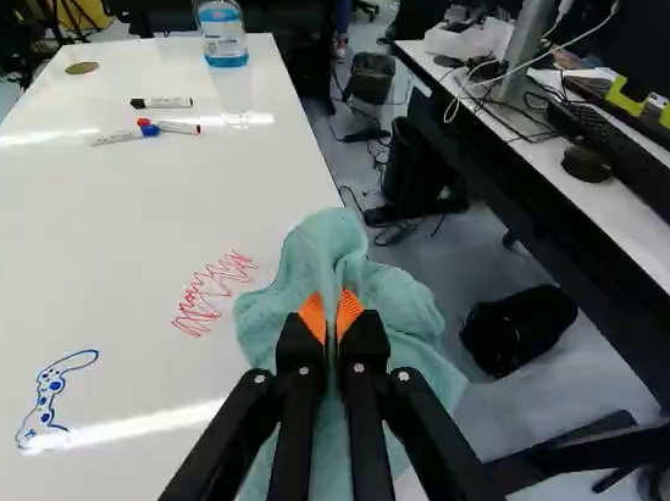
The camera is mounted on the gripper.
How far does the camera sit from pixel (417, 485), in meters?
Roughly 0.230 m from the viewpoint.

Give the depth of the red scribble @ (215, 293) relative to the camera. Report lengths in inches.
13.4 in from the camera.

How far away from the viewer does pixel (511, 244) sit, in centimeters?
Approximately 149.0 cm.

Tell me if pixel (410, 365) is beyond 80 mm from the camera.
yes

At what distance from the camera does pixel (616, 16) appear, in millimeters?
Approximately 494 mm.

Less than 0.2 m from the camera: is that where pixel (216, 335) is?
no

